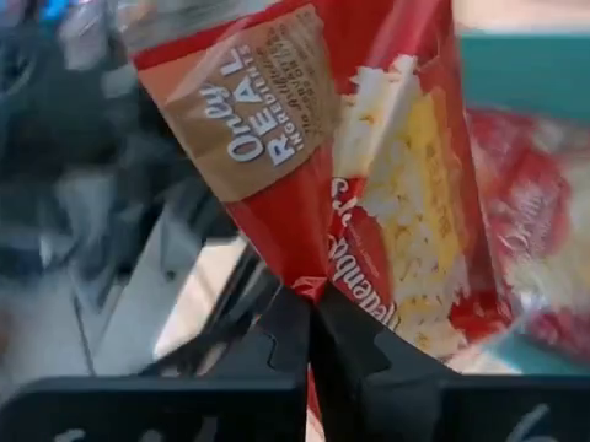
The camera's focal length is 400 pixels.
Farther one, the surface at <524, 182> or the surface at <391, 351>?
(A) the surface at <524, 182>
(B) the surface at <391, 351>
A
Let me know the depth of the surface at <558, 151>.
(A) 300 millimetres
(B) 458 millimetres
A
How far is the surface at <476, 106> away from the surface at <541, 133>?
(A) 106 millimetres
(B) 56 millimetres
B
Which has the larger depth value, the surface at <541, 133> or the surface at <304, 339>?
(A) the surface at <541, 133>
(B) the surface at <304, 339>
A
What is the true 3D distance from the surface at <534, 193> to the surface at <524, 182>? A rough figure will do.
11 millimetres.
